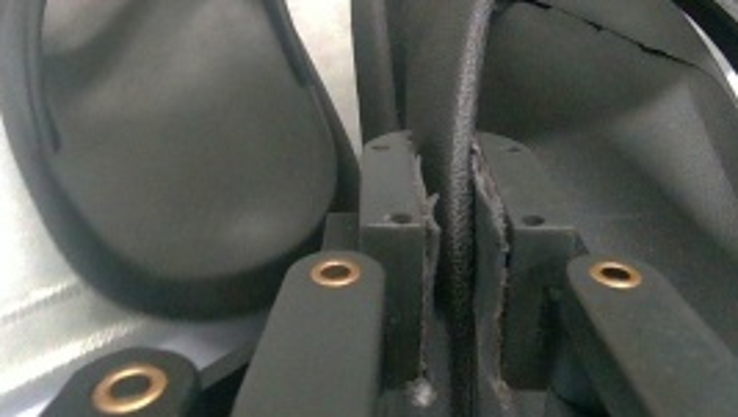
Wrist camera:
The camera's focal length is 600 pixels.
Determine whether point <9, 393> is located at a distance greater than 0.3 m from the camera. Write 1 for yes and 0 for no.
0
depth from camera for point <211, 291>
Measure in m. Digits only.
0.156
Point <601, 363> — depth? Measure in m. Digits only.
0.064
